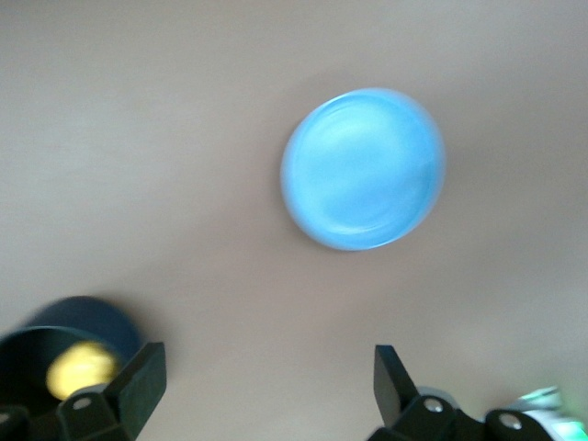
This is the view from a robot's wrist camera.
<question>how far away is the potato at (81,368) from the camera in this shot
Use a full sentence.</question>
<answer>From the look of it, the potato at (81,368) is 42.5 cm from the camera.</answer>
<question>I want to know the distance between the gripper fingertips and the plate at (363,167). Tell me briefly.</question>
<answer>Distance from the fingertips to the plate at (363,167): 33.9 cm.</answer>
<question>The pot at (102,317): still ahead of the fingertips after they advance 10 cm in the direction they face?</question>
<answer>yes</answer>
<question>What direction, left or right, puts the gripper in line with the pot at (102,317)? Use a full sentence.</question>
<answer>With the gripper as reference, the pot at (102,317) sits to the left.</answer>
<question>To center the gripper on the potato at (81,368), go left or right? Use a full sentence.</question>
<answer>To center on the potato at (81,368), the arm must translate left.</answer>
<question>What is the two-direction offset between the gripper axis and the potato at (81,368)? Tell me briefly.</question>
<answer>You'd move 24.7 cm to the left and 14.7 cm down.</answer>
